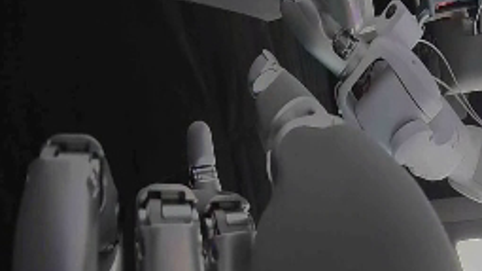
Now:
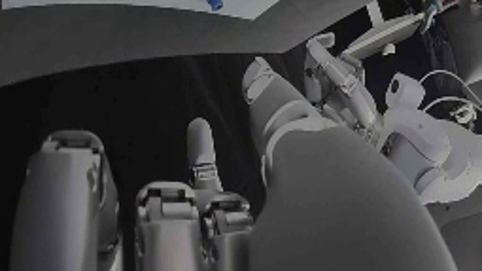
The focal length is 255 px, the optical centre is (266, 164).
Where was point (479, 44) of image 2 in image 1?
[465, 58]
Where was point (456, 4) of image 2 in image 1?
[448, 16]
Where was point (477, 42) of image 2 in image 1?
[464, 56]
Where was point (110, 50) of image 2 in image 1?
out of view
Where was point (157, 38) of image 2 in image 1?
out of view
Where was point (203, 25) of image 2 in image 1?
out of view
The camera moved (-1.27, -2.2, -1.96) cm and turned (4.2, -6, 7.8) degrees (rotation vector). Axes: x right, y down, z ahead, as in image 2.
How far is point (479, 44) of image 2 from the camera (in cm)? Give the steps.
Same point in image 1: (465, 58)
Lens distortion: too large to triangulate
Depth by eye: about 114.6 cm
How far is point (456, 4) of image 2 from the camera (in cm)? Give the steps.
Same point in image 1: (448, 16)
Lens distortion: too large to triangulate
Depth by eye: about 125.9 cm
